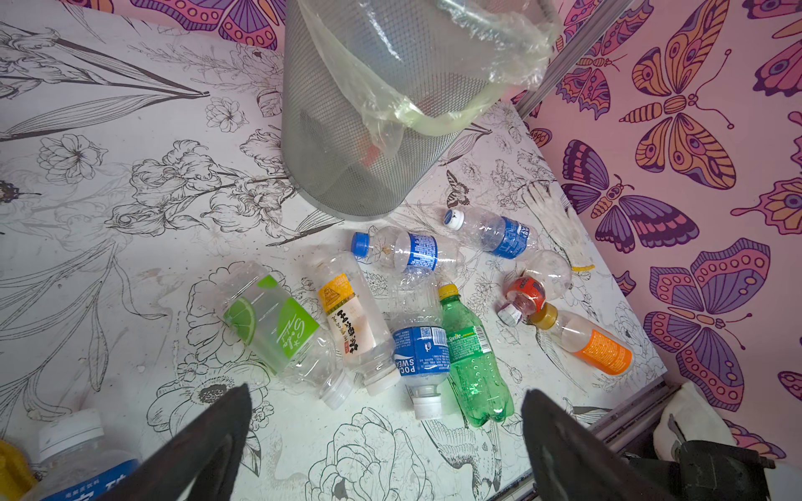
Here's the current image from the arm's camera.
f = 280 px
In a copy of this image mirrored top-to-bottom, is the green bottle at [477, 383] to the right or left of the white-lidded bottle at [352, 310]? right
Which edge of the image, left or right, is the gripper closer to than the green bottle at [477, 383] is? left
